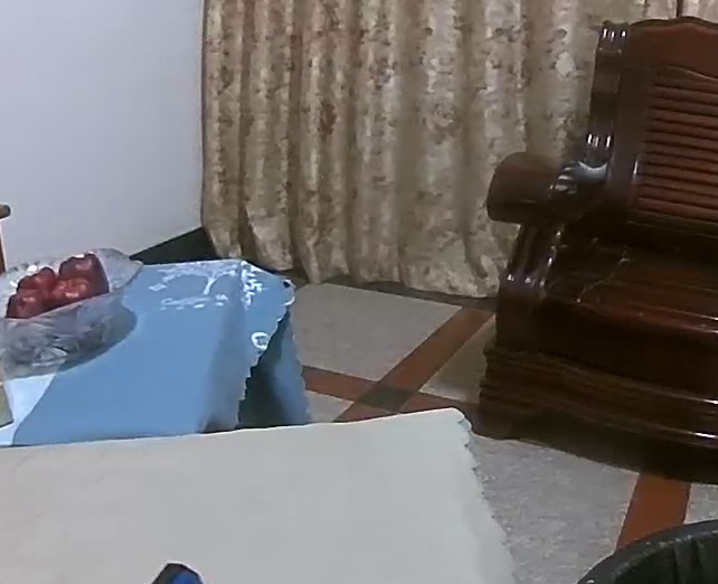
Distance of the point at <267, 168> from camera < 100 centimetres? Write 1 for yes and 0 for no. 0
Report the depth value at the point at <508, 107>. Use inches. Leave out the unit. 84.4
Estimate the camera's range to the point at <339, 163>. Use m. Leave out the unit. 2.450
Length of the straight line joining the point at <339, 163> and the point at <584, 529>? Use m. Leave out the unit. 1.630
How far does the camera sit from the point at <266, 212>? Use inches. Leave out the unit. 104.0
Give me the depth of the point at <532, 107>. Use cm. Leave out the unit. 209.6
